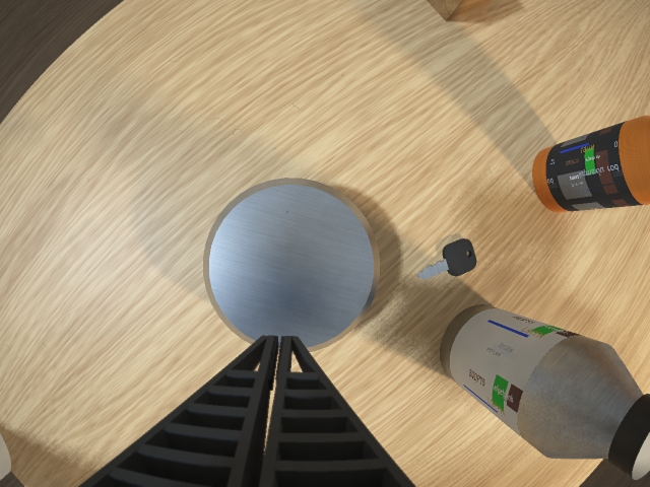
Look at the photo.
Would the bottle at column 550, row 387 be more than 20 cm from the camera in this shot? No.
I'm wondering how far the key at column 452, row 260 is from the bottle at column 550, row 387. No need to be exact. A string stretched from the bottle at column 550, row 387 to the key at column 452, row 260 would measure 10 cm.
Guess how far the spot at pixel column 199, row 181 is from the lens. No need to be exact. The depth of the spot at pixel column 199, row 181 is 18 cm.
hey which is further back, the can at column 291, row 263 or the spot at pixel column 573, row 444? Between the can at column 291, row 263 and the spot at pixel column 573, row 444, the object deeper in the scene is the can at column 291, row 263.
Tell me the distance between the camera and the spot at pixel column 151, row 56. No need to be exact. The depth of the spot at pixel column 151, row 56 is 17 cm.
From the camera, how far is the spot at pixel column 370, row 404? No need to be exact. Looking through the camera, the spot at pixel column 370, row 404 is about 19 cm away.
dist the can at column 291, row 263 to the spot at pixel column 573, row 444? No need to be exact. As the crow flies, the can at column 291, row 263 to the spot at pixel column 573, row 444 is 14 cm.
